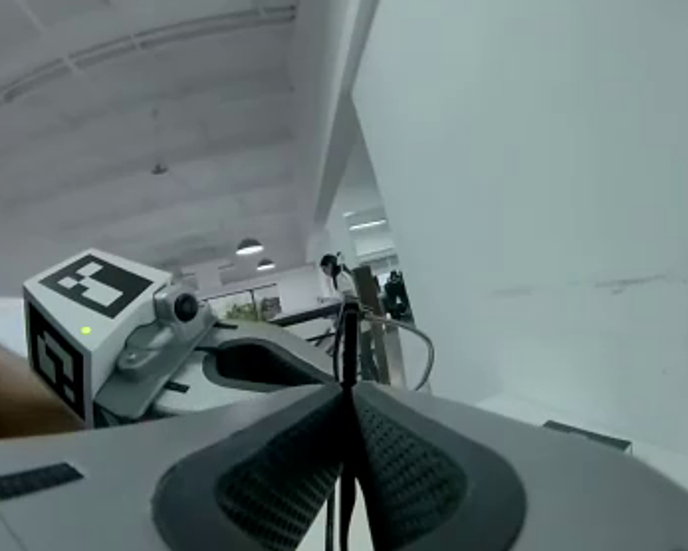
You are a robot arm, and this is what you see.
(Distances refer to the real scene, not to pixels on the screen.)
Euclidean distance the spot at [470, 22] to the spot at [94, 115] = 3.68 m.
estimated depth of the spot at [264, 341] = 0.20 m.
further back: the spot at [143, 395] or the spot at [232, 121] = The spot at [232, 121].
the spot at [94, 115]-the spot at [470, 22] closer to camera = The spot at [470, 22].
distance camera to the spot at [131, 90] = 2.25 m.
